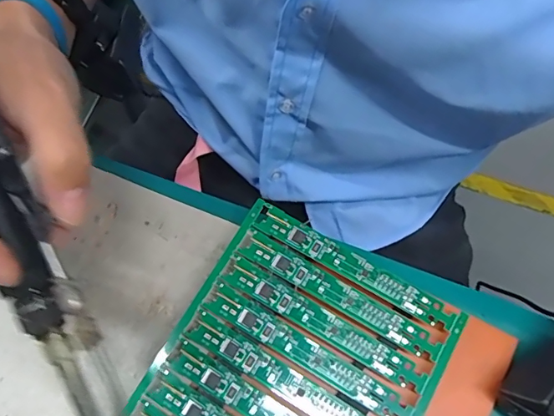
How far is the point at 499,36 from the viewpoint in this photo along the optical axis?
262 mm

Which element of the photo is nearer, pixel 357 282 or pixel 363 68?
pixel 357 282

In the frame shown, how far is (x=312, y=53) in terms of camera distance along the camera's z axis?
0.324 m

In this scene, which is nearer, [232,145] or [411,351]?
[411,351]

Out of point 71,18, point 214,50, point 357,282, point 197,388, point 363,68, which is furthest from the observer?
point 214,50

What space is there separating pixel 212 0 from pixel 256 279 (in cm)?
18.7

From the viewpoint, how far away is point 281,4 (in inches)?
11.37

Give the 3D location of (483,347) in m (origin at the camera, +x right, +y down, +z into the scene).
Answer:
(0.105, 0.072, 0.255)

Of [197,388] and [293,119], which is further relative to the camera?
[293,119]

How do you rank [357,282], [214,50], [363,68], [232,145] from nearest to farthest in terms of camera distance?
[357,282]
[363,68]
[214,50]
[232,145]

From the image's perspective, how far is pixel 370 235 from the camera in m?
0.467

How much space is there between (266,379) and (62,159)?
14.0 cm

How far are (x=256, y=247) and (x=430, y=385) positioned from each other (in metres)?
0.108

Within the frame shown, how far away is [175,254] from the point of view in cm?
26.6

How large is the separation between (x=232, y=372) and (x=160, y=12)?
0.261 metres

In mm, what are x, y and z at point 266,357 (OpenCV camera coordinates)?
(-5, 74, 235)

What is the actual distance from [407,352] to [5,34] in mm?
251

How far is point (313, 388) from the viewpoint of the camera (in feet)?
0.761

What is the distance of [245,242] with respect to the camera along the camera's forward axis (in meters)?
0.254

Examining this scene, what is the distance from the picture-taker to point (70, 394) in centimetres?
19.3

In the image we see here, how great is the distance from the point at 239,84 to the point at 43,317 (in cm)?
24.9

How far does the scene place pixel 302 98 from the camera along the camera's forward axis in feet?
1.150

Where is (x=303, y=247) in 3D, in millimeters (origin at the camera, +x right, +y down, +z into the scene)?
(14, 21, 254)
